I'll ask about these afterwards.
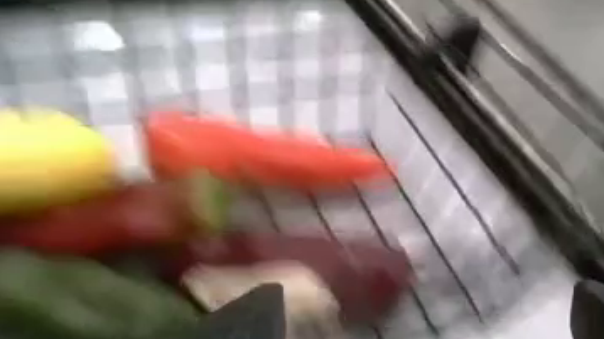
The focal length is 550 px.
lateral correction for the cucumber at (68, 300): Left.
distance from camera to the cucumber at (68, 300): 22.3 centimetres.
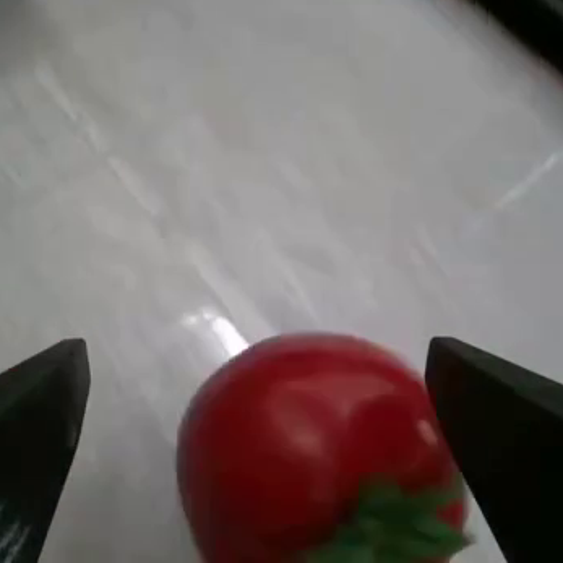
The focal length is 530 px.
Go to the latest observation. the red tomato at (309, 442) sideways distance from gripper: 1.2 centimetres to the right.
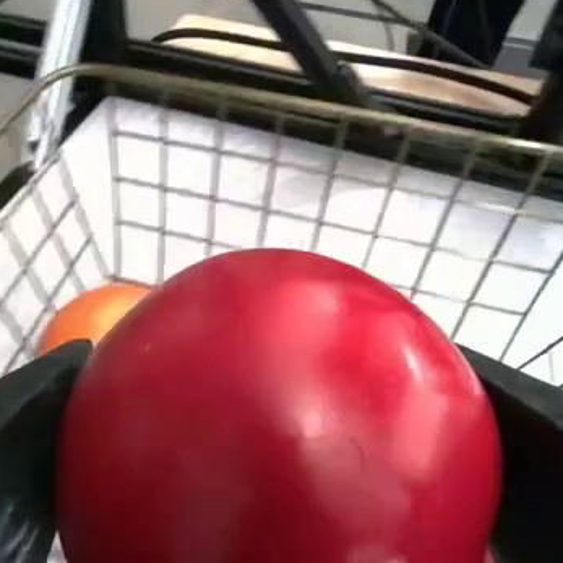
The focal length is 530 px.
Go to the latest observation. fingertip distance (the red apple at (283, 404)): 4.5 centimetres.
